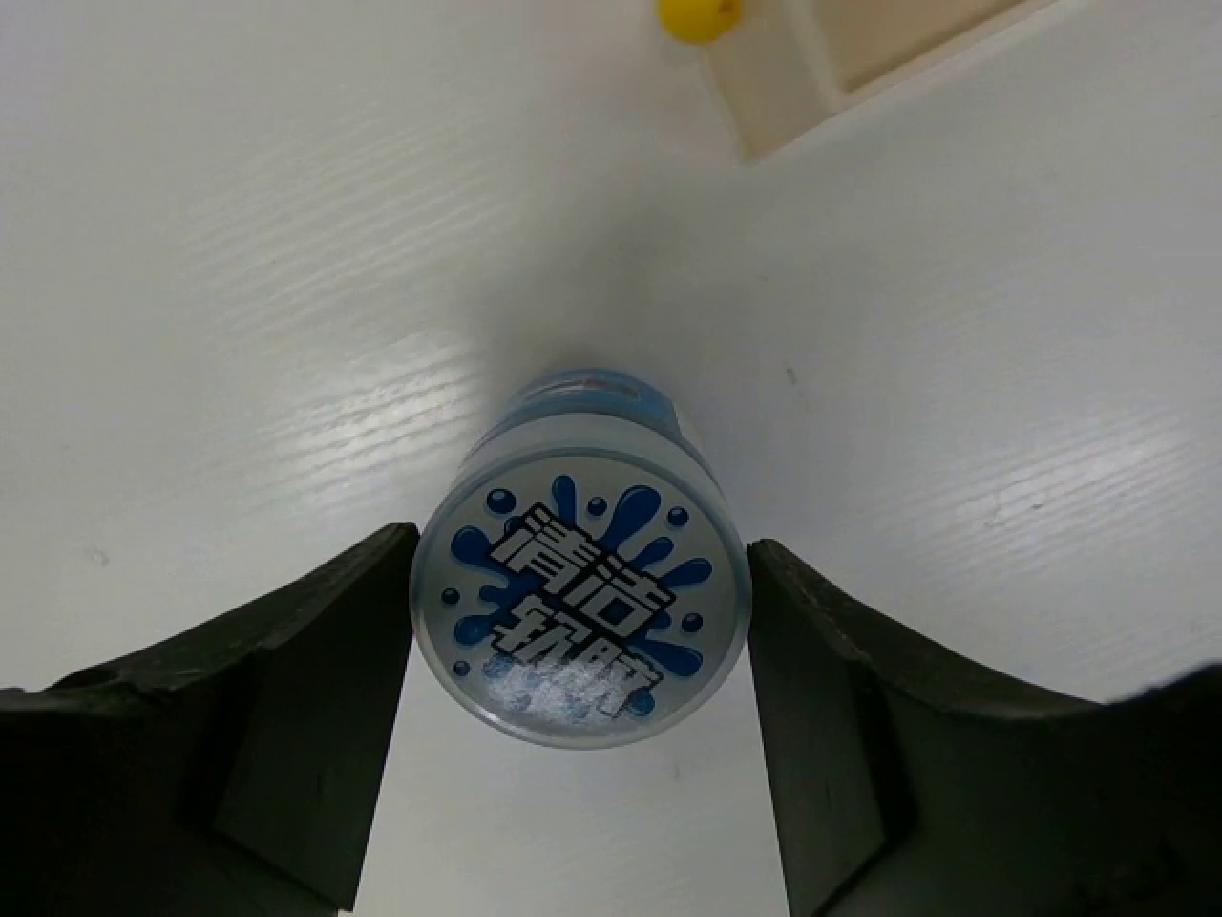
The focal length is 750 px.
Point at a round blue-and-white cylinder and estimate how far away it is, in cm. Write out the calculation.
Position in the image: (583, 577)
Edges: (418, 645), (721, 494)
Size in pixels = sqrt((721 - 418)**2 + (645 - 494)**2) = 339 px
Real size ~ 5.9 cm
Distance from the camera = focal length * real size / size in pixels = 750 * 5.9 / 339 = 13.1 cm
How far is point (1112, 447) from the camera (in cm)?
22.6
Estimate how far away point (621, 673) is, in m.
0.132
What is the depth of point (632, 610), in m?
0.128
